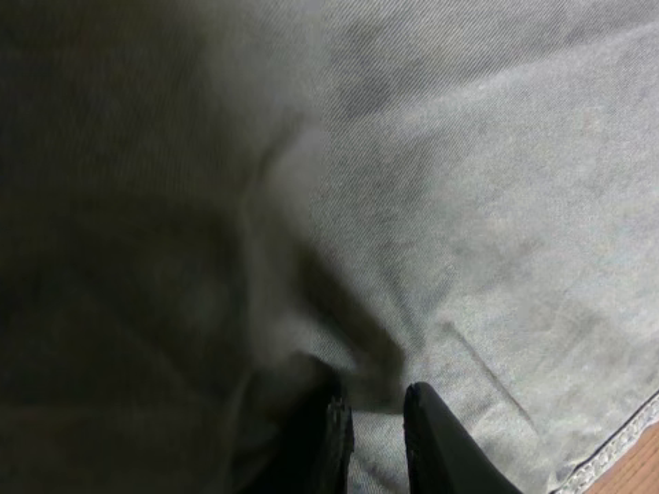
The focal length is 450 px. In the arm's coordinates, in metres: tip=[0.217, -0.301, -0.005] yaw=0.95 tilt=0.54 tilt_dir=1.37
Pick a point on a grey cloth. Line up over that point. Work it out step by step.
Grey cloth: pixel (541, 179)
Spot straight below the gripper: (369, 400)
Error right in the image: about 0.045 m
Error up in the image: about 0.046 m
Image right, in the arm's axes = (cos(yaw), sin(yaw)) = (cos(0.95), sin(0.95)) = (0.582, 0.813)
Image up, in the arm's axes = (-sin(yaw), cos(yaw)) = (-0.813, 0.582)
Move = error right * image right + error up * image up = 0.045 * (0.582, 0.813) + 0.046 * (-0.813, 0.582) = (-0.011, 0.063) m
Goal = tip + move = (0.217, -0.301) + (-0.011, 0.063) = (0.206, -0.238) m
Length of the move = sqrt((-0.011)^2 + 0.063^2) = 0.064 m
Lined up before moving (within 0.02 m)? 0.064 >= 0.02, so no
